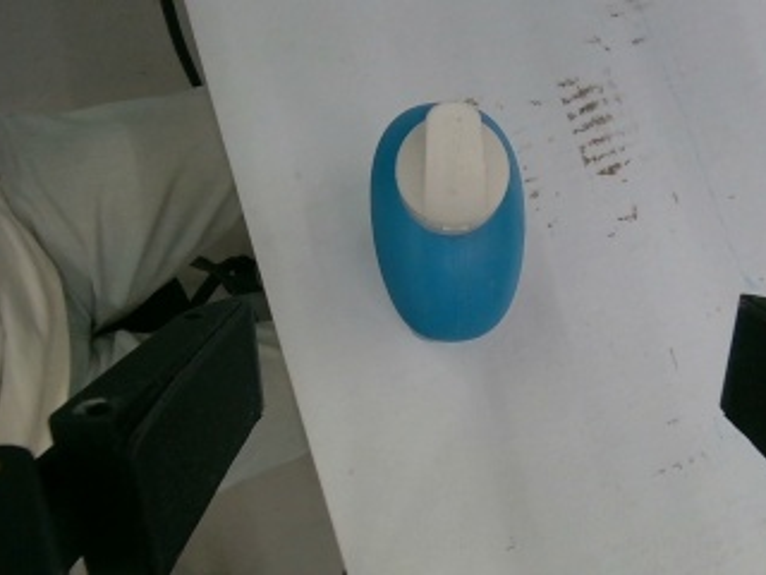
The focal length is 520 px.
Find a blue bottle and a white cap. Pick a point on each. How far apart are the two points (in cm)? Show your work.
Blue bottle: pixel (448, 192), depth ≈ 14.3 cm
White cap: pixel (451, 156), depth ≈ 14.1 cm
Gap in the image plane ≈ 0.9 cm
Depth gap = 14.3 - 14.1 = 0.2 cm
Total distance = sqrt(gap in the image plane^2 + depth gap^2) = sqrt(0.9^2 + 0.2^2) = 0.9 cm
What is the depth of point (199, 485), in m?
0.074
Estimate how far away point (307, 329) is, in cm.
33.0
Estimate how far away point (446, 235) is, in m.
0.158
